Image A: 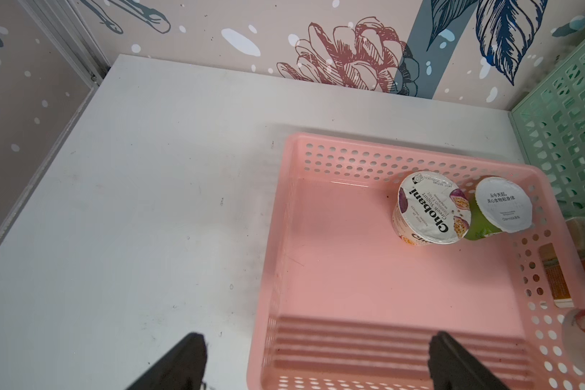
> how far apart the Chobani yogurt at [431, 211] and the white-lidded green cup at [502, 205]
88 millimeters.
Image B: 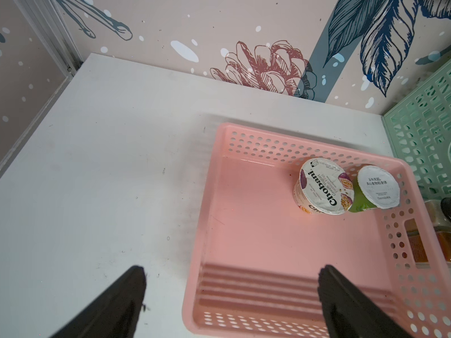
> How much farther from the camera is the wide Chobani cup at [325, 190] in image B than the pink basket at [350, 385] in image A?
76 millimeters.
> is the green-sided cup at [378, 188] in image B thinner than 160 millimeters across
Yep.
